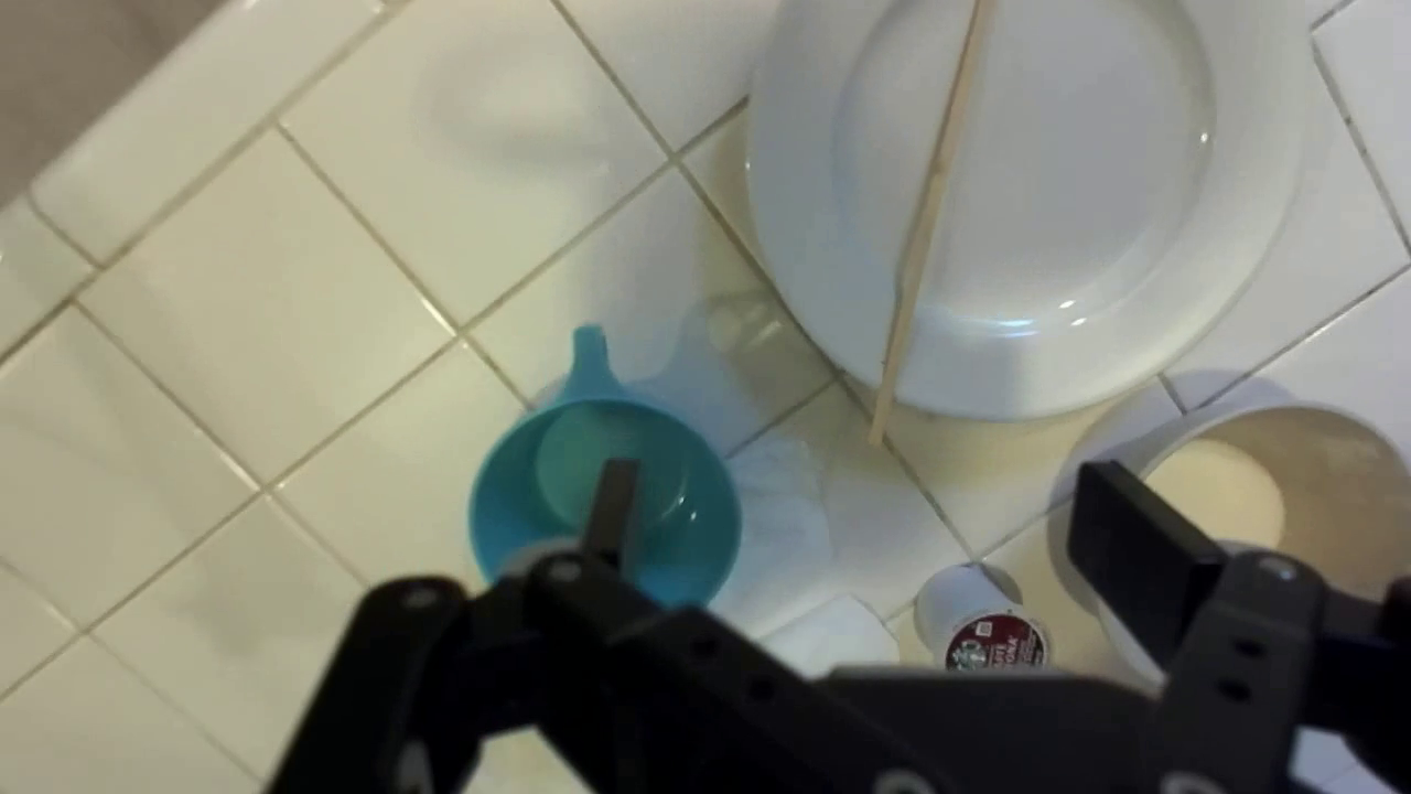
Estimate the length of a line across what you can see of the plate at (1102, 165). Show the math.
True size ≈ 20.9 cm
Edge pixels: (752, 211), (1285, 211)
Apparent size = 1285 - 752 = 533 px
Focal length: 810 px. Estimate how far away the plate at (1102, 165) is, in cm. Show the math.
Depth = focal length · true size / apparent size = 810 · 20.9 / 533 = 31.8 cm
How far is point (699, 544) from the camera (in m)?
0.323
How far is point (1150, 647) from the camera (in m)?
0.132
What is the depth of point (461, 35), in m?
0.300
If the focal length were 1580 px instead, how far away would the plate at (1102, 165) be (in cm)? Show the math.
Depth = focal length · true size / apparent size = 1580 · 20.9 / 533 = 62.0 cm
